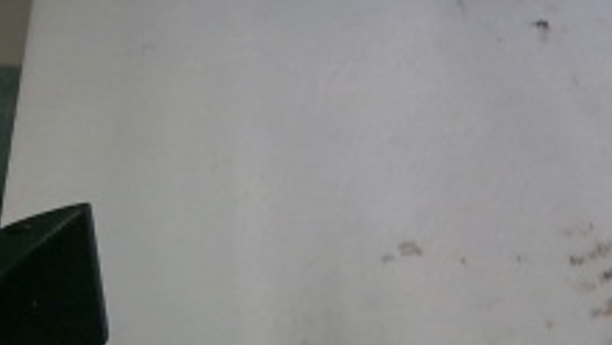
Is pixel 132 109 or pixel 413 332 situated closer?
pixel 413 332

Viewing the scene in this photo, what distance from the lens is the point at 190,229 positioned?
0.809ft

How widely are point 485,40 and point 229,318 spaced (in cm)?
18.2

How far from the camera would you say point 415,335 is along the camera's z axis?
0.217m

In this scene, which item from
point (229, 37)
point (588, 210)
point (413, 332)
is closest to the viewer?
point (413, 332)

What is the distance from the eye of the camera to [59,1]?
32.7 cm

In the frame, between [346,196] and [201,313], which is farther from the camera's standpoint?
[346,196]

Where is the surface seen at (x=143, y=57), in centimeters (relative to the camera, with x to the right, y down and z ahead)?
(-7.9, -5.6, 30.1)

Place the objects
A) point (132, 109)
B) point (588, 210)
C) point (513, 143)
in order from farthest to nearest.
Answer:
point (132, 109)
point (513, 143)
point (588, 210)

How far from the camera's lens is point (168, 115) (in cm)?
28.0

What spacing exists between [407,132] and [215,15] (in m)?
0.120

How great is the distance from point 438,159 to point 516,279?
0.061 meters

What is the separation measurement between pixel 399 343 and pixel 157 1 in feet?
0.709

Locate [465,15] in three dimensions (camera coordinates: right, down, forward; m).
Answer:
(0.082, -0.080, 0.306)

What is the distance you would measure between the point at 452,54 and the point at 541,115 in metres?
0.053

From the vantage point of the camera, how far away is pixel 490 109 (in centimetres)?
27.2

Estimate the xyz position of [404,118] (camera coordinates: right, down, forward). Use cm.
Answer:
(4.5, -2.4, 27.2)

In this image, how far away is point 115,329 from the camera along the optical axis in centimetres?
22.5

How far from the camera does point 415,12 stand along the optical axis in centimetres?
30.9

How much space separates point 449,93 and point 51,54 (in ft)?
0.637

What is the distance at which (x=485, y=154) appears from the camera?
0.259 meters

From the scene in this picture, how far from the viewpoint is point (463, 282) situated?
0.745 feet

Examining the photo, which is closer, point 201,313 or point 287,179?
point 201,313
